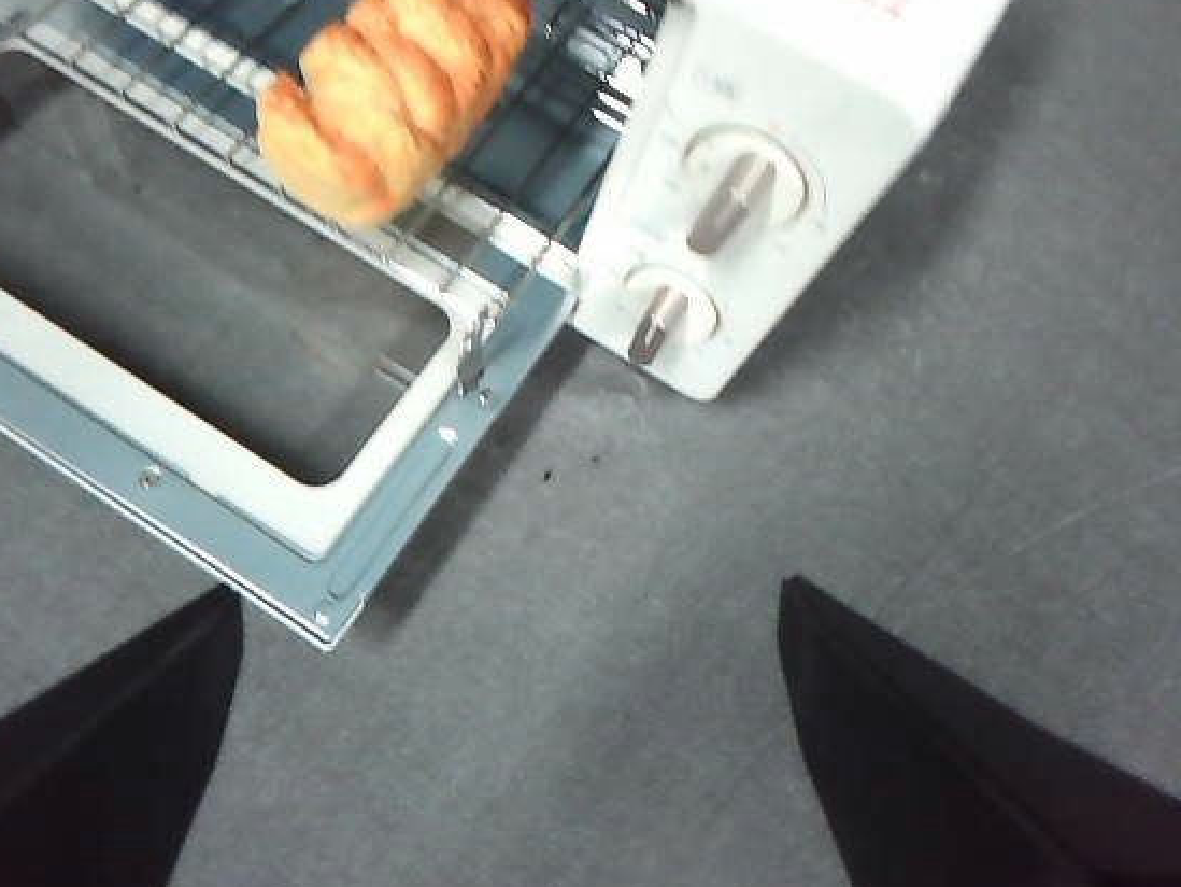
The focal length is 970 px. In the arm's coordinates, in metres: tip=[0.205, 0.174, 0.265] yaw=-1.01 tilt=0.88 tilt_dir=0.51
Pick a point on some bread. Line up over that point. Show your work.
Bread: at (394, 72)
Where the gripper would land: (458, 806)
Gap right in the picture ≈ -0.033 m
Gap up in the picture ≈ 0.206 m
Picture right, in the arm's axes = (cos(yaw), sin(yaw)) = (cos(-1.01), sin(-1.01)) = (0.532, -0.847)
Picture up, in the arm's axes = (-sin(yaw), cos(yaw)) = (0.847, 0.532)
Move = gap right × picture right + gap up × picture up = -0.033 × (0.532, -0.847) + 0.206 × (0.847, 0.532) = (0.157, 0.138) m
Target = tip + move = (0.205, 0.174) + (0.157, 0.138) = (0.362, 0.312) m
Distance to move = √(0.157² + 0.138²) = 0.209 m
Lined up to begin with (within 0.02 m)? 0.209 ≥ 0.02, so no
